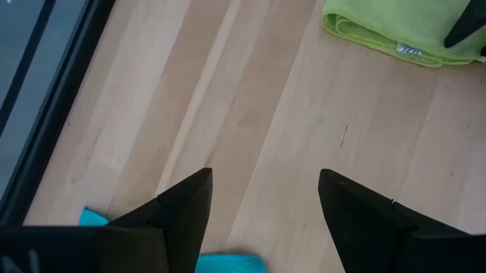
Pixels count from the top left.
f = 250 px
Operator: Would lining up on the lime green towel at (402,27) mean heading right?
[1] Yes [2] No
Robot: [1] Yes
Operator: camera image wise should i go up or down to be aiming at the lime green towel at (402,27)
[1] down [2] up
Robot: [2] up
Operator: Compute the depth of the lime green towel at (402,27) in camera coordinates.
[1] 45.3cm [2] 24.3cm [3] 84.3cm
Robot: [2] 24.3cm
